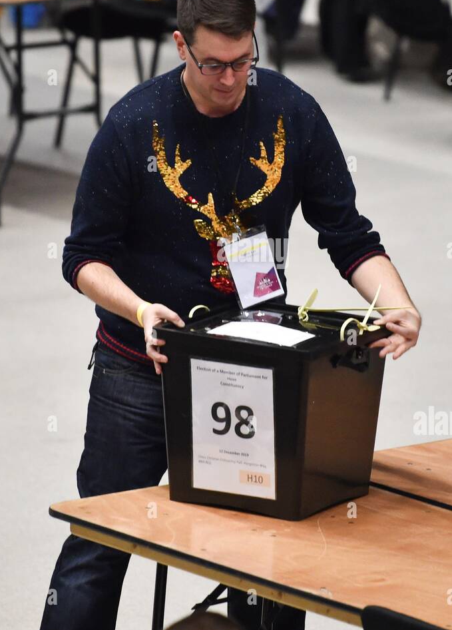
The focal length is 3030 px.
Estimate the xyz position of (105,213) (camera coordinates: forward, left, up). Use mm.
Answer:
(4688, 187, 157)

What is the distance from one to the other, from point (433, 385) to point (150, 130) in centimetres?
381

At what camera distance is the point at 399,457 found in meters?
4.88

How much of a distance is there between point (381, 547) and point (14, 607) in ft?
6.62

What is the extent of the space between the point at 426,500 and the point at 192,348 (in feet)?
1.81

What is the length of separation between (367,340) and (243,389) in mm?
297

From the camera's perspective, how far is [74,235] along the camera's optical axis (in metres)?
4.76

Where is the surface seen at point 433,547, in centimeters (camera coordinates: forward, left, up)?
(419, -29, -32)

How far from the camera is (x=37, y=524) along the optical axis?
6.74m

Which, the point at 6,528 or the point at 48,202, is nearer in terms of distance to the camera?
the point at 6,528

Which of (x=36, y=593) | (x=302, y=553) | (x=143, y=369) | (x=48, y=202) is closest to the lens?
(x=302, y=553)

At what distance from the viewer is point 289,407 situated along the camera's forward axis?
4079mm

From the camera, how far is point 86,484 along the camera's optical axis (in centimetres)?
489

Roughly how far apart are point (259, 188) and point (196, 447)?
63 centimetres

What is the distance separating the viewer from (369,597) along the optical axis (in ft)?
12.6

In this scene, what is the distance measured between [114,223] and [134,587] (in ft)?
5.52

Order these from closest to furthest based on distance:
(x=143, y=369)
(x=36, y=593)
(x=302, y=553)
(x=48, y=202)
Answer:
(x=302, y=553) < (x=143, y=369) < (x=36, y=593) < (x=48, y=202)

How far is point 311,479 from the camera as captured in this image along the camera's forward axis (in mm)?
4248

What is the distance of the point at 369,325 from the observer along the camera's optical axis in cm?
437

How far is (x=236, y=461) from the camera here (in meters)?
4.23

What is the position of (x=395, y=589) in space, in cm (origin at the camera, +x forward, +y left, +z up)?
(389, -22, -35)

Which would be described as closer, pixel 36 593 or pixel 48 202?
pixel 36 593

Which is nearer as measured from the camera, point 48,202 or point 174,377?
point 174,377
